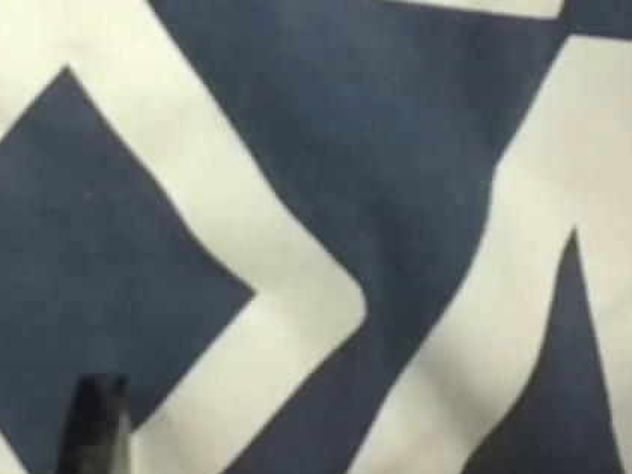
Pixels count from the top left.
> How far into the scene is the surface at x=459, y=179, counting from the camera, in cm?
~17.3 cm
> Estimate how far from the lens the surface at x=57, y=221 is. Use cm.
~17.0 cm
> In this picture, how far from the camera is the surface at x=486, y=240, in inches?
~6.9 in
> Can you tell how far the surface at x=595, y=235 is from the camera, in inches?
~6.9 in
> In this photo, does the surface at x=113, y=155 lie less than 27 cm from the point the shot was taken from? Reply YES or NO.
YES
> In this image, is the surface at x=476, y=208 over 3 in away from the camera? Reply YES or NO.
YES
